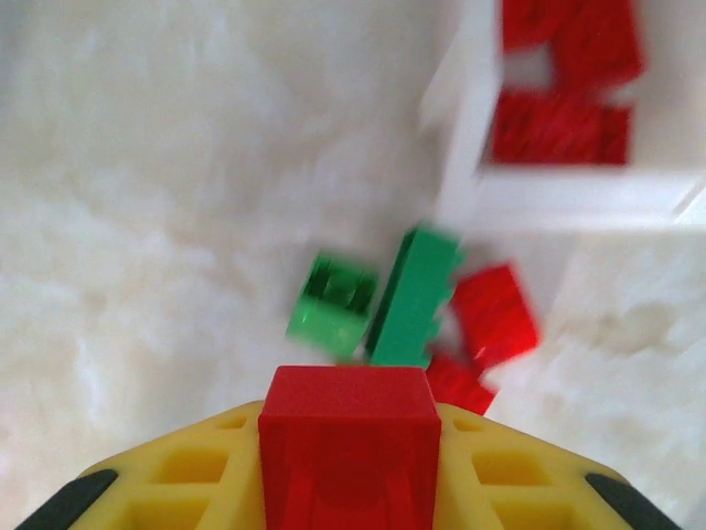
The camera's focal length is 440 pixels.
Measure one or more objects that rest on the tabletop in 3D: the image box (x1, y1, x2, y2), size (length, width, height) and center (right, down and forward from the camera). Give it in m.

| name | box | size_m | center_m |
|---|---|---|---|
| green toy brick | [287, 253, 378, 361] | [0.042, 0.031, 0.032] | [-0.008, 0.018, 0.195] |

